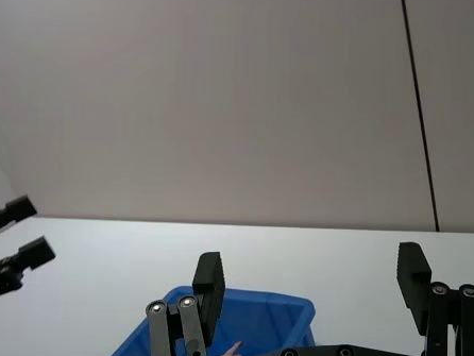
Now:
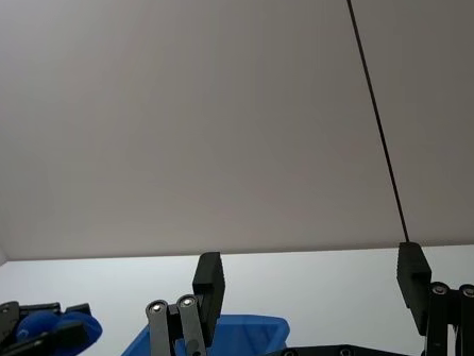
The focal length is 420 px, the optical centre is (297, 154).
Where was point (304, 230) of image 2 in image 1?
[330, 207]
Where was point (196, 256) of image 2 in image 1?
[217, 226]
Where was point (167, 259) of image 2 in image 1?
[188, 227]
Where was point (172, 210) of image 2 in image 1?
[196, 179]
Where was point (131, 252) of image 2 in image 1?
[152, 217]
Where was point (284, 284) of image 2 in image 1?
[307, 261]
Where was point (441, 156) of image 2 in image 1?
out of view
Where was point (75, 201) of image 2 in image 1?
[99, 163]
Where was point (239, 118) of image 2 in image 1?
[270, 88]
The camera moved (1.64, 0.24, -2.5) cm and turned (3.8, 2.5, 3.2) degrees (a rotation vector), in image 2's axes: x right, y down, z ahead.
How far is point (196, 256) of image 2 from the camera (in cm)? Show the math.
Same point in image 1: (217, 226)
Lens distortion: small
With the camera's turn undone = (217, 226) rotated by (-3.8, -2.5, -3.2) degrees = (202, 261)
Parallax in x = 202 - 196 = 6 px, too small to triangulate
Depth ≈ 73.6 cm
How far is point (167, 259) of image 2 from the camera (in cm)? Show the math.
Same point in image 1: (188, 227)
Lens distortion: small
With the camera's turn undone = (188, 227) rotated by (-3.8, -2.5, -3.2) degrees = (172, 264)
Parallax in x = 172 - 167 = 5 px, too small to triangulate
Depth ≈ 75.4 cm
